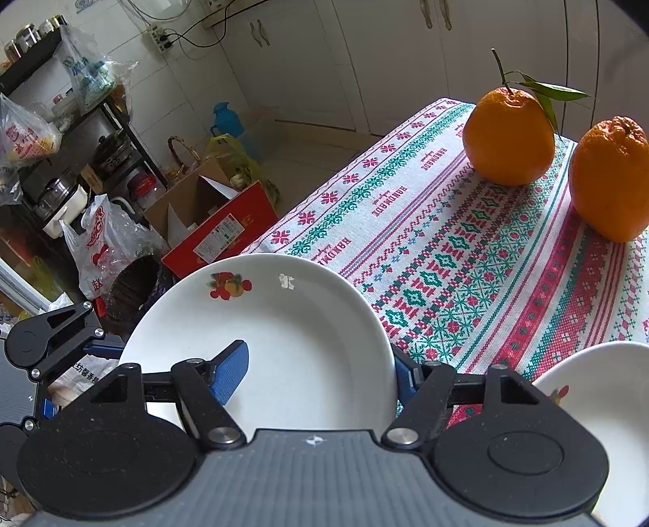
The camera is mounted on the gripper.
pixel (x=434, y=418) depth estimate ... 0.063 m.
spatial distance the red box @ (x=218, y=231) to pixel (x=272, y=155) ... 0.915 m.
pixel (x=379, y=366) or pixel (x=282, y=199) nearer camera ... Pixel (x=379, y=366).
